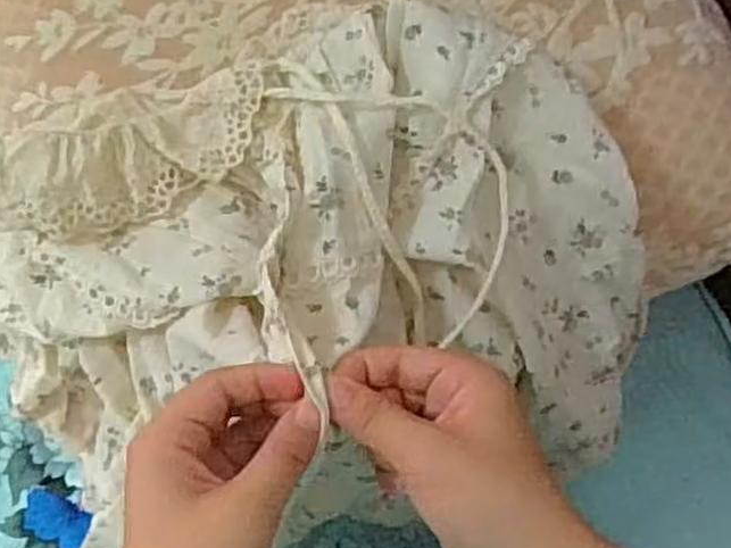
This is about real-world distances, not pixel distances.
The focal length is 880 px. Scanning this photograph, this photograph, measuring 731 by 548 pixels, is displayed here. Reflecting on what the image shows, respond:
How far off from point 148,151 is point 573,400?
25.8cm

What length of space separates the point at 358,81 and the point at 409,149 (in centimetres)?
4.0

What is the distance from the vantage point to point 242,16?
0.494 m

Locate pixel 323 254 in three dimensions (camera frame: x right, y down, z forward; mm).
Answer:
(-18, -8, 380)

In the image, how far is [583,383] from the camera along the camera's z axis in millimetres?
485

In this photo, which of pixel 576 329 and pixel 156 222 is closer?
pixel 156 222

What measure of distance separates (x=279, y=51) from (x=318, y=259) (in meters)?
0.123

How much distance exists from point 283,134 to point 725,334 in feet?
1.357

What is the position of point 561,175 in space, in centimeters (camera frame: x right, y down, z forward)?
(9.3, -4.6, 43.2)

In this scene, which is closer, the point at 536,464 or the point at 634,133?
the point at 536,464

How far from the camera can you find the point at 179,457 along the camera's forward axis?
0.315 meters

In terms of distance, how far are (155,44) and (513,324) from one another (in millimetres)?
256

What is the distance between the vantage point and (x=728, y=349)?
67.6 centimetres

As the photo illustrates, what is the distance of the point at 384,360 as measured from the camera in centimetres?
35.3

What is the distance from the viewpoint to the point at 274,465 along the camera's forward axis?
0.319 metres

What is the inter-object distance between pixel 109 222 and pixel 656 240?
0.284 metres

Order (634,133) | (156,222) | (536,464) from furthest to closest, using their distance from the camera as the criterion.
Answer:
(634,133) → (156,222) → (536,464)

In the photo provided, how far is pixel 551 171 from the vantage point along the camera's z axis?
17.01 inches

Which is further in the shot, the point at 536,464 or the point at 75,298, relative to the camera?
the point at 75,298

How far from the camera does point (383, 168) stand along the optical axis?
403 millimetres

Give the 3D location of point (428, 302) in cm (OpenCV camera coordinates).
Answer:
(3.0, 1.4, 42.9)

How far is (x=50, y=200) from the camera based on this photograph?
39.4 cm

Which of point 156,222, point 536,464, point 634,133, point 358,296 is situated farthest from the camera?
point 634,133
